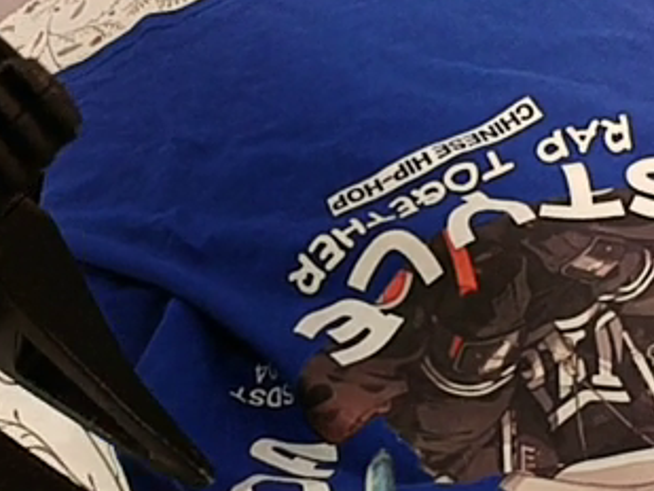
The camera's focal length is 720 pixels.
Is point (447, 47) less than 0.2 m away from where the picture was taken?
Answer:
No
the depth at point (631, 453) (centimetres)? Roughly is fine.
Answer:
~19 cm
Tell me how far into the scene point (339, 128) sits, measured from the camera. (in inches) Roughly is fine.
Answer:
~13 in
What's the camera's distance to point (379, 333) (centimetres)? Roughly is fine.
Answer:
~24 cm
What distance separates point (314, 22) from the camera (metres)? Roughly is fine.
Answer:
~0.38 m
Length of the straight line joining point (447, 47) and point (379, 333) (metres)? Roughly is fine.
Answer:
~0.15 m
